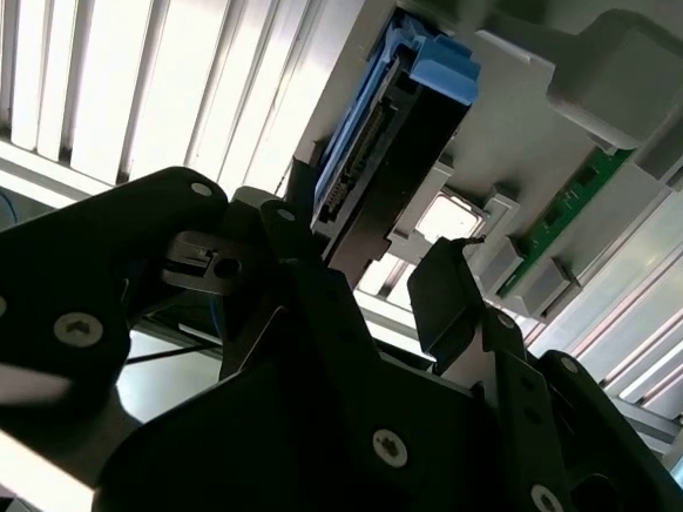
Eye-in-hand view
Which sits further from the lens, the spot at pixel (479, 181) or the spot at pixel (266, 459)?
the spot at pixel (479, 181)
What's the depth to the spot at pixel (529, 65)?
approximately 0.246 meters
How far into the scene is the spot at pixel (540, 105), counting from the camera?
approximately 0.256 meters
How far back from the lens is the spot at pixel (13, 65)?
approximately 0.274 meters
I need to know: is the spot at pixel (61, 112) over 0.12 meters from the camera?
yes
